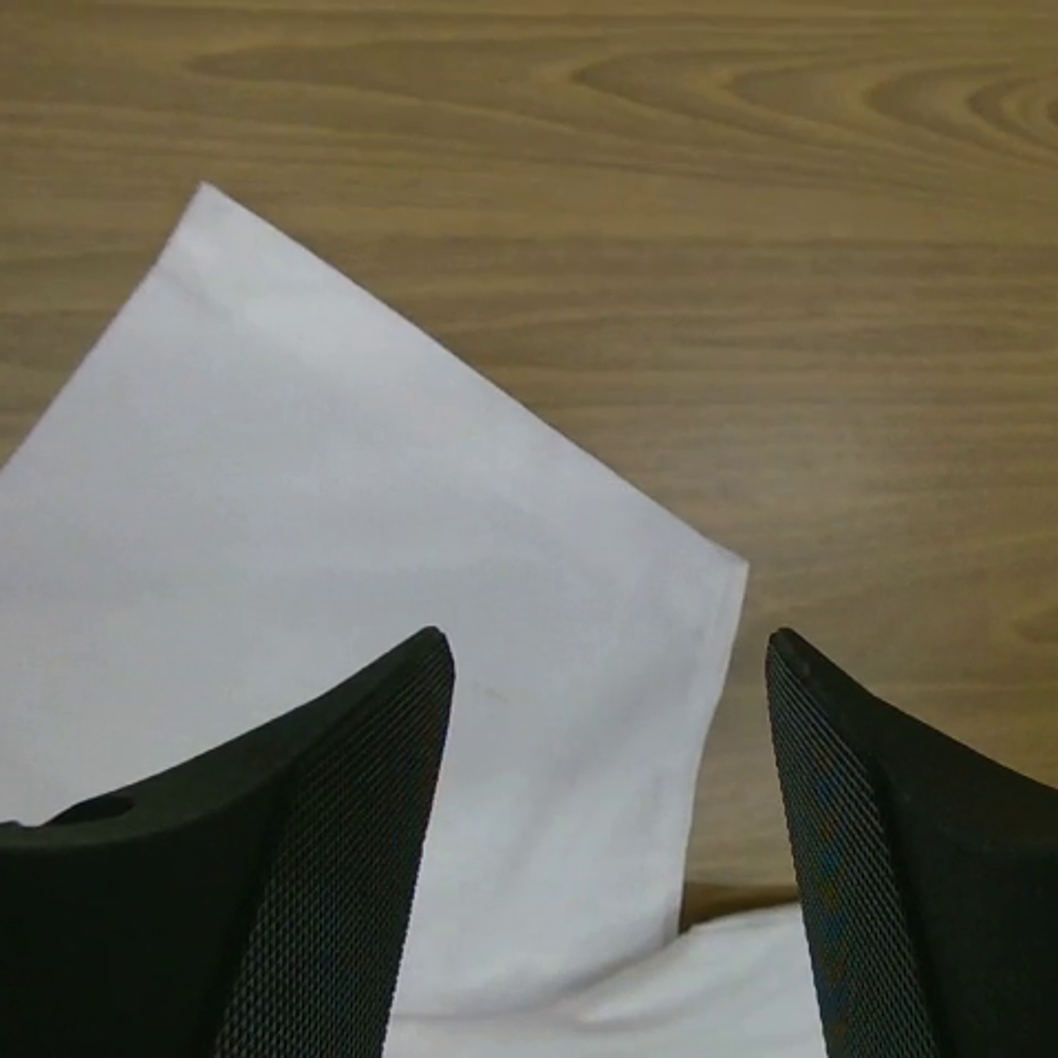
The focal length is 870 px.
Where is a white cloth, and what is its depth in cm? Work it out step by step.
Location: (270, 483)
Edge pixels: (8, 463), (671, 935)
Apparent size = sqrt((671 - 8)^2 + (935 - 463)^2) = 814 px
True size: about 22.7 cm
Distance = focal length * true size / apparent size = 870 * 22.7 / 814 = 24.3 cm
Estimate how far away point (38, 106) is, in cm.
21.0
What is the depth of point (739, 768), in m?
0.269
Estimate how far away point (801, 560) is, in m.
0.269
